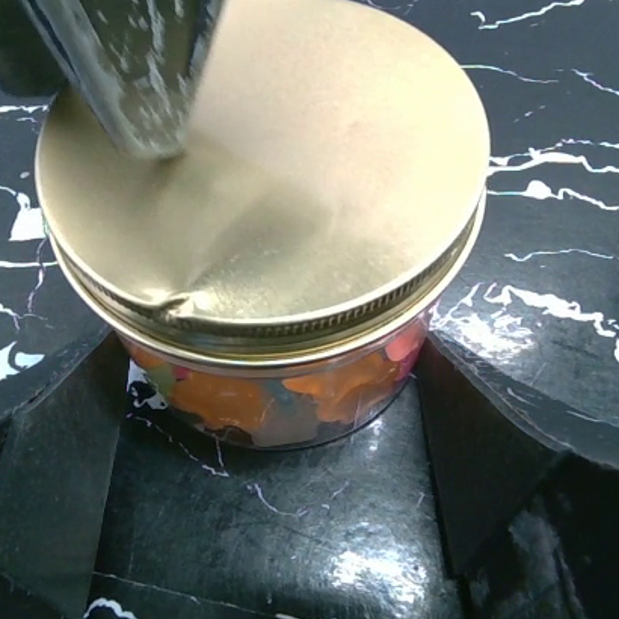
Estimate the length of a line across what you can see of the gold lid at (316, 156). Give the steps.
Physical size ≈ 7.8 cm
Endpoints: (86, 289), (463, 72)
Size in the image = √((463 − 86)² + (289 − 72)²) = 435 px
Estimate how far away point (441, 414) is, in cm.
12.7
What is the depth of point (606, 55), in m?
0.21
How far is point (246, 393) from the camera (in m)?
0.11
